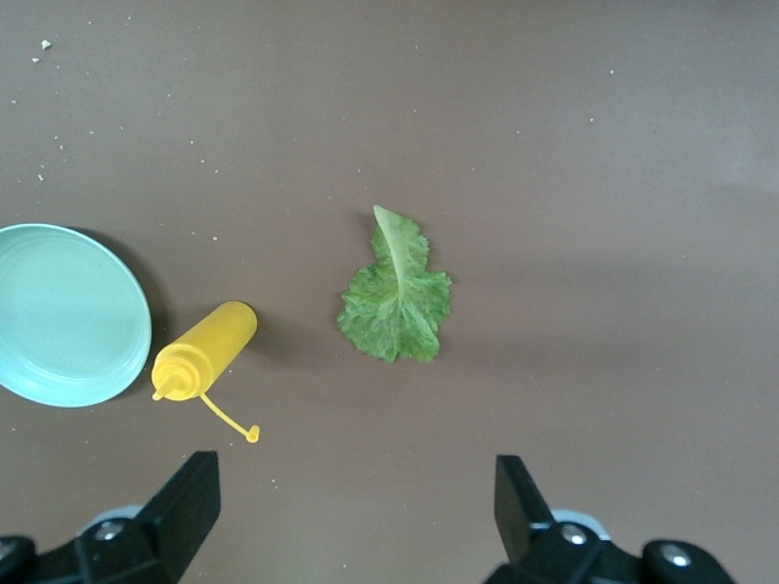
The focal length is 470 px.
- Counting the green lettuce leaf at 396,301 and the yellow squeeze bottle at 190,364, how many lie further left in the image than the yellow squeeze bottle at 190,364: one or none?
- none
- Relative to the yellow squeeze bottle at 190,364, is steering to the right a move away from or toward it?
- away from
